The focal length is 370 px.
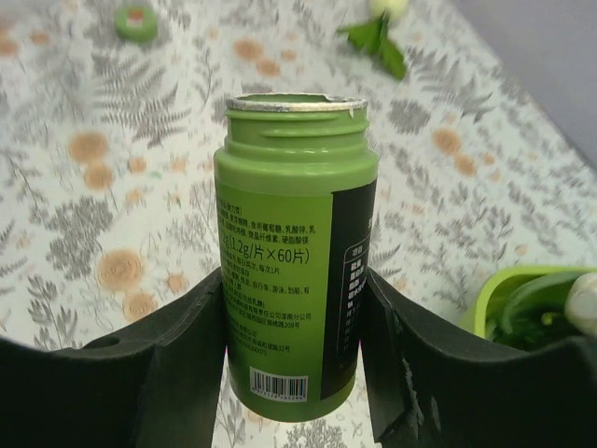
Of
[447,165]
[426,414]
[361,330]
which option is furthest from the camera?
[447,165]

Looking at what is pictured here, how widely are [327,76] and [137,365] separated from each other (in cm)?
48.6

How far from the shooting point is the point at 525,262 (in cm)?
41.6

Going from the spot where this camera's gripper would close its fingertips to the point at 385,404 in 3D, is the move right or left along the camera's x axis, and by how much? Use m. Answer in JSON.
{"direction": "right", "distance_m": 0.026}

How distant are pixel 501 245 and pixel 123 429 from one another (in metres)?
0.445

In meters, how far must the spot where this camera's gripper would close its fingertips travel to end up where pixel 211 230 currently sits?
0.240

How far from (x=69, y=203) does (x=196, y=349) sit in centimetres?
33.7

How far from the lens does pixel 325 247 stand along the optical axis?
9.8 centimetres

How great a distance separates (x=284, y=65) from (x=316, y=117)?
0.439 meters

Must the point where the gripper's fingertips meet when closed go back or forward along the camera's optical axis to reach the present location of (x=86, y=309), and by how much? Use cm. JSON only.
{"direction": "forward", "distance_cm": 17.4}

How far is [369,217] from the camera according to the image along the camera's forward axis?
10.7 cm

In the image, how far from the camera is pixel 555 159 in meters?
0.491

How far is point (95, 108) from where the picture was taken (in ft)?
1.343

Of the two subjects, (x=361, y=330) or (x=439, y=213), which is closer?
(x=361, y=330)

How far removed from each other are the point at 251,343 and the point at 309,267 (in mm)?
33

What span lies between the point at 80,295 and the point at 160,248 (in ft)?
0.261

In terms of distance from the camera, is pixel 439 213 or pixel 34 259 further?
pixel 439 213

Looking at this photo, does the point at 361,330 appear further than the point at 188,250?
No

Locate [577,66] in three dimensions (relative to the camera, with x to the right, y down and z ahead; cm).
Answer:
(37.4, -21.6, 48.6)

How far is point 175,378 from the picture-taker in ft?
0.265

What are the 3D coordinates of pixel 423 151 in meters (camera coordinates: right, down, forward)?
(0.156, -0.096, 0.460)

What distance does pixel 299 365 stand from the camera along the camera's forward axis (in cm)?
11.2

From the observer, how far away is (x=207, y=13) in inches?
19.69

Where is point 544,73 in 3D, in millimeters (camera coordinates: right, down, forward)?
(356, -224, 525)

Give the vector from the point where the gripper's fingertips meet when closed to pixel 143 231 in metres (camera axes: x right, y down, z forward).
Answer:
(-0.152, -0.015, 0.211)

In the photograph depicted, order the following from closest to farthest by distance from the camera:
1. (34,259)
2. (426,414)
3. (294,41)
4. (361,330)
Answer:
(426,414)
(361,330)
(34,259)
(294,41)

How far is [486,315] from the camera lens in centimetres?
33.9
